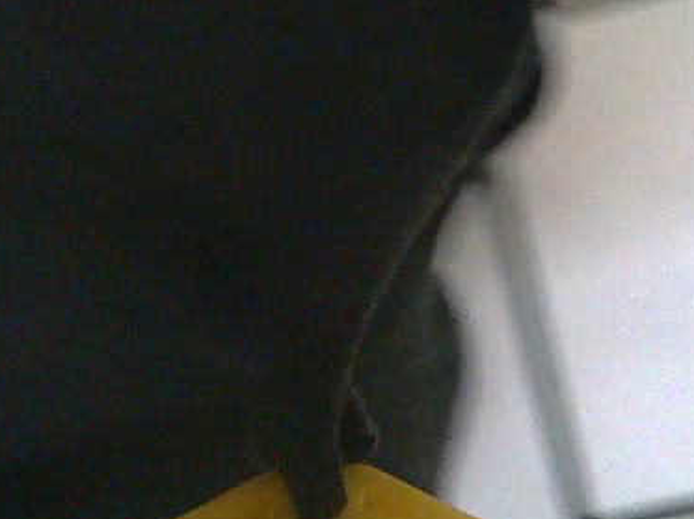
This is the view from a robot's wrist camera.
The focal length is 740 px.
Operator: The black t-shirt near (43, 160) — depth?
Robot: 5.3 inches
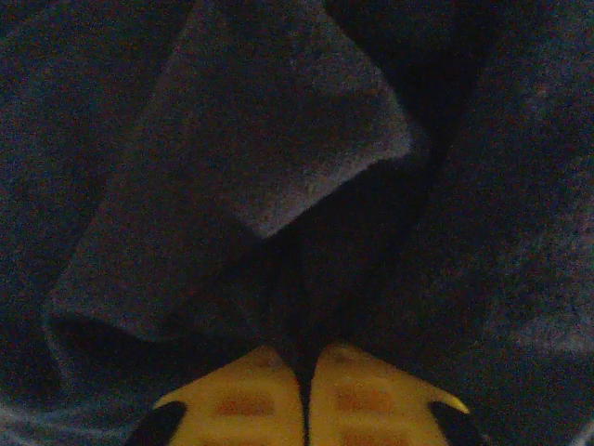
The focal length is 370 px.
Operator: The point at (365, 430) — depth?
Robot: 2.3 inches
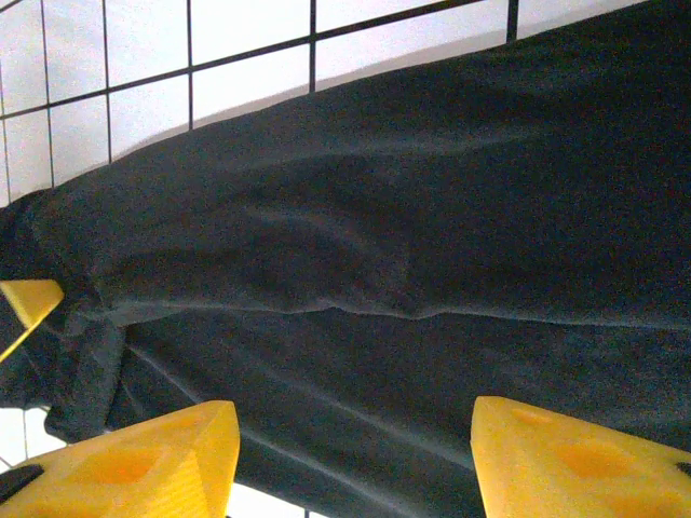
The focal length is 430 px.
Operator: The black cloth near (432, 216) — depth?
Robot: 7.4 inches
